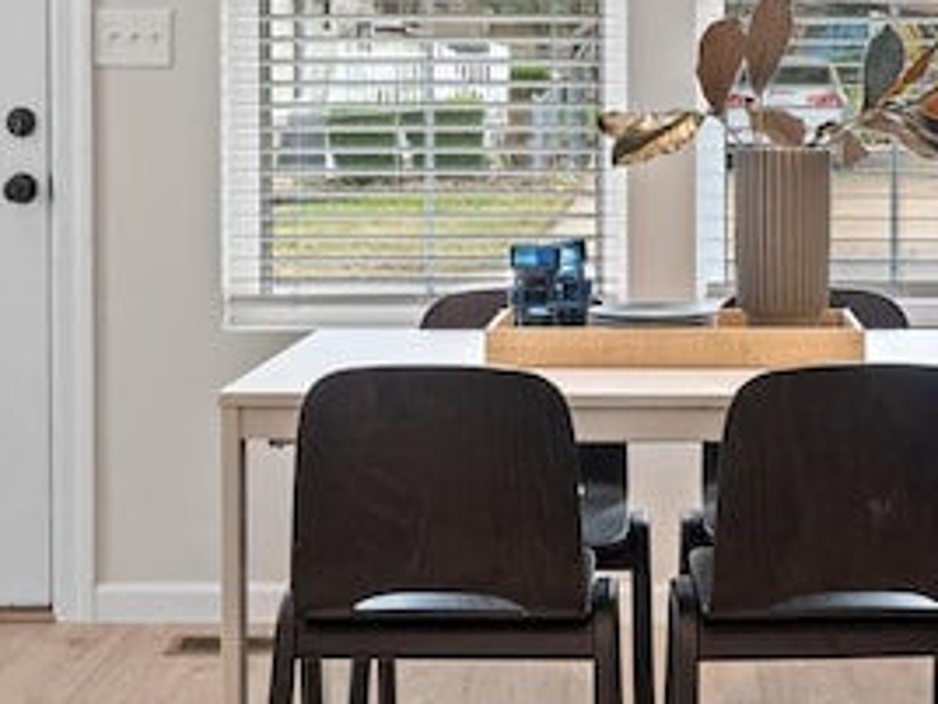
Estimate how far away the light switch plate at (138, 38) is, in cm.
407.0
